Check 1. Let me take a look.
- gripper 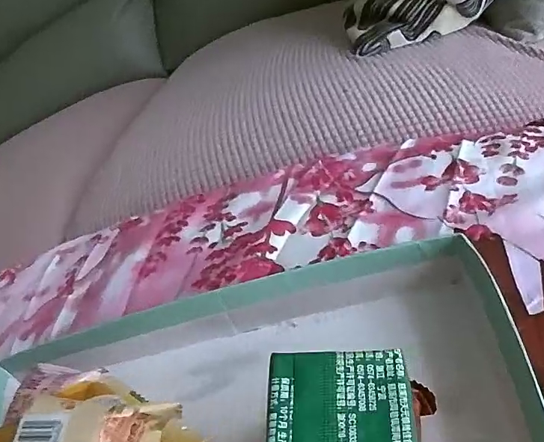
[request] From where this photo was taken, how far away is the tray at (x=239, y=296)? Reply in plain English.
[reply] The camera's distance to the tray at (x=239, y=296) comes out to 225 mm.
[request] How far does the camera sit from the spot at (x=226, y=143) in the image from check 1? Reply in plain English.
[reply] The distance between the lens and the spot at (x=226, y=143) in the image from check 1 is 420 mm.
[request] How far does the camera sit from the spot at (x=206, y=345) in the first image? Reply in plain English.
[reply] The spot at (x=206, y=345) in the first image is at a depth of 235 mm.
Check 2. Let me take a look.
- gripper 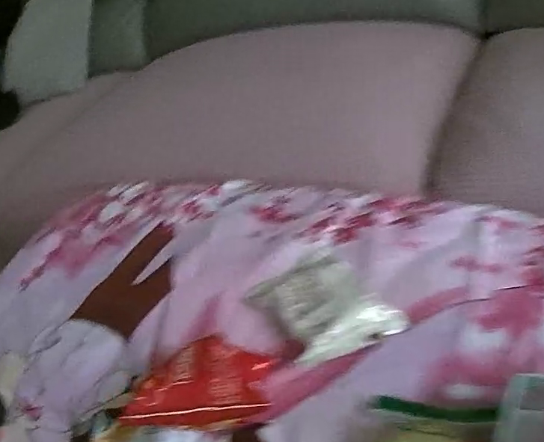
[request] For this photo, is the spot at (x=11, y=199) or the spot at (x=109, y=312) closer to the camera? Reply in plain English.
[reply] In this photo, of the spot at (x=11, y=199) and the spot at (x=109, y=312), the one closer to the camera is the spot at (x=109, y=312).
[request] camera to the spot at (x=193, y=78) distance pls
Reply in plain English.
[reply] The depth at the spot at (x=193, y=78) is 753 mm.
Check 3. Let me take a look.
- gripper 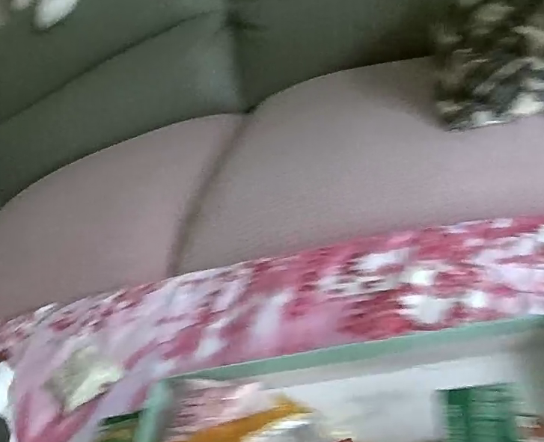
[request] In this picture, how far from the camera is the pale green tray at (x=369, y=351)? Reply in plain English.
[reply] The pale green tray at (x=369, y=351) is at a depth of 285 mm.
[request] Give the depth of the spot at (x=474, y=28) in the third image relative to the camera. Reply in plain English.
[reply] From the lens, the spot at (x=474, y=28) in the third image is about 502 mm away.
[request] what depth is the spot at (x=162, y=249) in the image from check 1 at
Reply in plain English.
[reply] The distance between the lens and the spot at (x=162, y=249) in the image from check 1 is 318 mm.
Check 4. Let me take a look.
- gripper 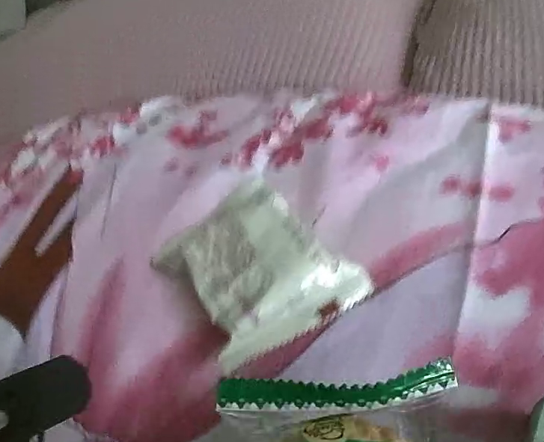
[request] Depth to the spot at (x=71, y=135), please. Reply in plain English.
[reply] The camera sees the spot at (x=71, y=135) at a depth of 351 mm.
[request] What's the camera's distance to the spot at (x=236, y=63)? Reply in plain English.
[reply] The distance between the lens and the spot at (x=236, y=63) is 349 mm.
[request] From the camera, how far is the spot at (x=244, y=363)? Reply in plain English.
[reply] The distance between the lens and the spot at (x=244, y=363) is 174 mm.
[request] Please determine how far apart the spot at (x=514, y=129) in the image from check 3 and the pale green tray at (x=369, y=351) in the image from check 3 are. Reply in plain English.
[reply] The vector from the spot at (x=514, y=129) in the image from check 3 to the pale green tray at (x=369, y=351) in the image from check 3 has a length of 347 mm.
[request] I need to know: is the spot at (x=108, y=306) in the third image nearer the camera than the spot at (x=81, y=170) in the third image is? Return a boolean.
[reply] True
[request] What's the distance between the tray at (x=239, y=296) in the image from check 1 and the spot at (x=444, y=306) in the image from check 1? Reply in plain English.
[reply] The direct distance between the tray at (x=239, y=296) in the image from check 1 and the spot at (x=444, y=306) in the image from check 1 works out to 99 mm.
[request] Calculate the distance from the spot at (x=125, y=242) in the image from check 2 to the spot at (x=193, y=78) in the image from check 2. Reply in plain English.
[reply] The distance of the spot at (x=125, y=242) in the image from check 2 from the spot at (x=193, y=78) in the image from check 2 is about 439 mm.
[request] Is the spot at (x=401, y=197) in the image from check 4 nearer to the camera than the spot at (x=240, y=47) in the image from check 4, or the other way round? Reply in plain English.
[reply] The spot at (x=240, y=47) in the image from check 4 and the spot at (x=401, y=197) in the image from check 4 differ in depth, and the closer of them is the spot at (x=401, y=197) in the image from check 4.
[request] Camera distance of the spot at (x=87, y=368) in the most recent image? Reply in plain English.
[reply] The spot at (x=87, y=368) in the most recent image appears at a camera distance of 200 mm.
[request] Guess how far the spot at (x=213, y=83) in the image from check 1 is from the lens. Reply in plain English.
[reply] The depth at the spot at (x=213, y=83) in the image from check 1 is 558 mm.
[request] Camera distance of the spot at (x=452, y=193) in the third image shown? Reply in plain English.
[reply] The spot at (x=452, y=193) in the third image shown appears at a camera distance of 433 mm.
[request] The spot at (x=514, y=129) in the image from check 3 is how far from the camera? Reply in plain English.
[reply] Measured from the camera, the spot at (x=514, y=129) in the image from check 3 is 475 mm away.
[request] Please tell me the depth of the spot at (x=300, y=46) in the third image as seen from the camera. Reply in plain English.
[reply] The camera's distance to the spot at (x=300, y=46) in the third image comes out to 900 mm.
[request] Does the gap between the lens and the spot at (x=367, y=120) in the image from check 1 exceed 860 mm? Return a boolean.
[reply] False
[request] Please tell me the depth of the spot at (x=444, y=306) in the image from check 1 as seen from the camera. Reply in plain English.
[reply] In camera coordinates, the spot at (x=444, y=306) in the image from check 1 has a depth of 199 mm.
